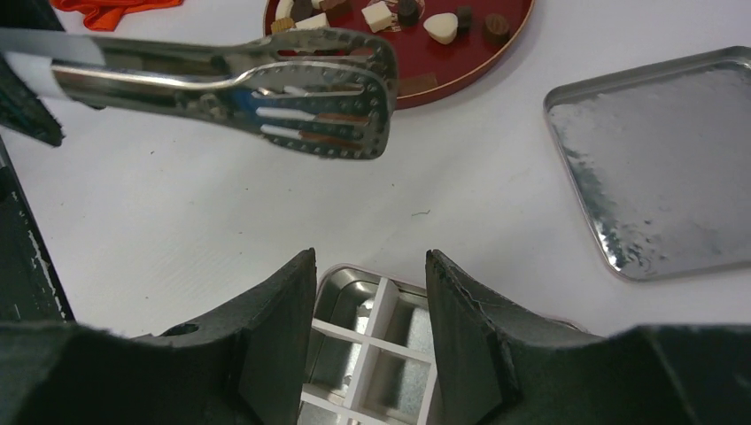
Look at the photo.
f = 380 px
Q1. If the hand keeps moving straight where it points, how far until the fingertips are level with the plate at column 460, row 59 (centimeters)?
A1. About 28.6 cm

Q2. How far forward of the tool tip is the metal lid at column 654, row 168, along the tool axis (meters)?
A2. About 0.144 m

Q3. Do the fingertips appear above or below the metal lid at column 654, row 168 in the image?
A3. Below

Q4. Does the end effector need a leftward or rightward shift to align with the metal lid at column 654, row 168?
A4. Right

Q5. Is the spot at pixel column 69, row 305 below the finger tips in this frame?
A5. Yes

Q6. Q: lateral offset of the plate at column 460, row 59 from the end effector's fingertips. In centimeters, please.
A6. Right: 9.1 cm

